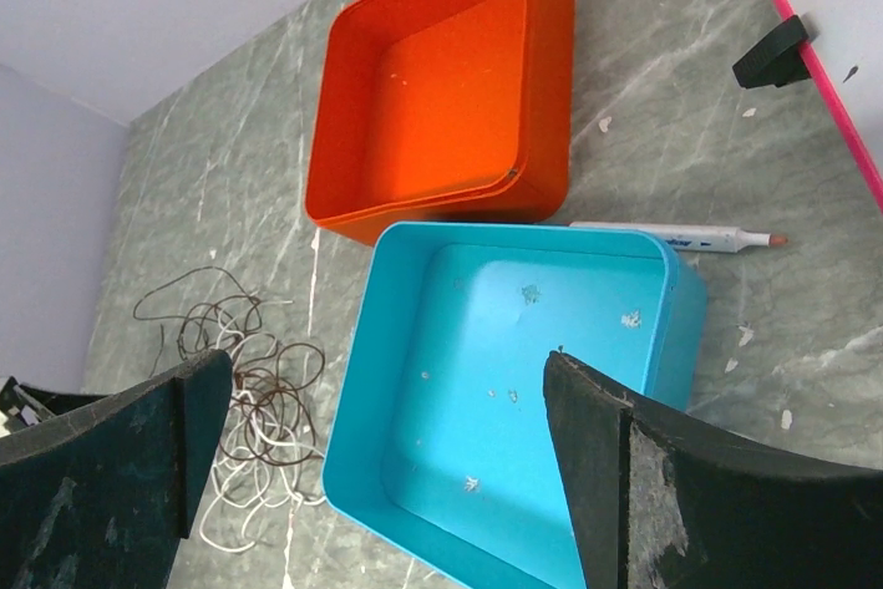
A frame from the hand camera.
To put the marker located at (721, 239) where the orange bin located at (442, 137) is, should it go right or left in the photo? Left
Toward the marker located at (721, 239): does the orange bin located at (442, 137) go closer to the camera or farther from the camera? Closer
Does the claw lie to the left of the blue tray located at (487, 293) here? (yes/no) Yes
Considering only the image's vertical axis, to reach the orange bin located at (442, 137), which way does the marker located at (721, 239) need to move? Up
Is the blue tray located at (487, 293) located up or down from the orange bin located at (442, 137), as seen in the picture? Down
